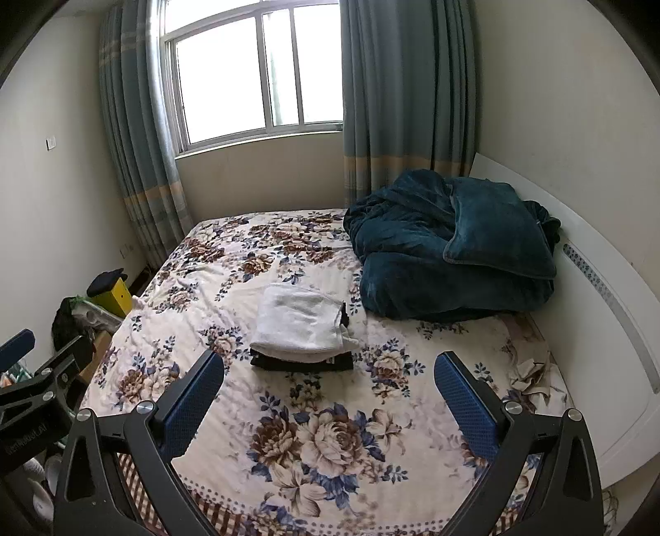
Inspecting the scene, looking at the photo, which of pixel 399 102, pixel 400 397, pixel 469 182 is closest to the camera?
pixel 400 397

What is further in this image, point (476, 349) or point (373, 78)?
point (373, 78)

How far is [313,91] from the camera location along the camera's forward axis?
1.267 metres

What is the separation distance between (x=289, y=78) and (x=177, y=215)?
1.222 metres

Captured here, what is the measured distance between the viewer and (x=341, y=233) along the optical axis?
124.1cm

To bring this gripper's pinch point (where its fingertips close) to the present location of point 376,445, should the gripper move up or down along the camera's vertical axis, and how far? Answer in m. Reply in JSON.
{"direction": "down", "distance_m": 0.371}

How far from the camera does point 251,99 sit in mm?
1296

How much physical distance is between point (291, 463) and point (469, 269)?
28.13 inches

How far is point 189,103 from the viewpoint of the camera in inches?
49.24

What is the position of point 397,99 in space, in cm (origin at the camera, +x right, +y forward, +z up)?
(35.5, 111.3, 100.1)

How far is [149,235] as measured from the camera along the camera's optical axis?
1.558 m

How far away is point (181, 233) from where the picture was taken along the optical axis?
1.620 metres

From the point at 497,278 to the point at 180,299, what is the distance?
117.8cm

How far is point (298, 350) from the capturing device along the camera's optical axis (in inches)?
24.46

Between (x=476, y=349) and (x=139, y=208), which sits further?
(x=139, y=208)

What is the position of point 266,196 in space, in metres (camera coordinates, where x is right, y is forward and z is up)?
(-0.445, 1.575, 0.542)

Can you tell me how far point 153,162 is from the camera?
1.224 m

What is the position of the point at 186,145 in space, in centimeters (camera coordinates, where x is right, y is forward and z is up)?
(-108.3, 143.4, 98.1)

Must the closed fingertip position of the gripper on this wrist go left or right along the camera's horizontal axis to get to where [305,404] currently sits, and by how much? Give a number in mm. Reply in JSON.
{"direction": "left", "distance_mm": 77}

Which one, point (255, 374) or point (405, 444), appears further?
point (255, 374)

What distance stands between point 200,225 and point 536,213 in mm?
1829

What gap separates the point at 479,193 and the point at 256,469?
3.539 ft

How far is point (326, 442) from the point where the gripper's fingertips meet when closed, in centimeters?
53.9

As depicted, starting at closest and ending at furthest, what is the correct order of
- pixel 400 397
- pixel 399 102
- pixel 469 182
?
pixel 400 397, pixel 469 182, pixel 399 102

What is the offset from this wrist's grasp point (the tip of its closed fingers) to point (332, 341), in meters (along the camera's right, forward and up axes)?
(-0.003, 0.514, -0.129)

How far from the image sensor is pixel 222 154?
1366 mm

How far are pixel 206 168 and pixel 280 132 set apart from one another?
553mm
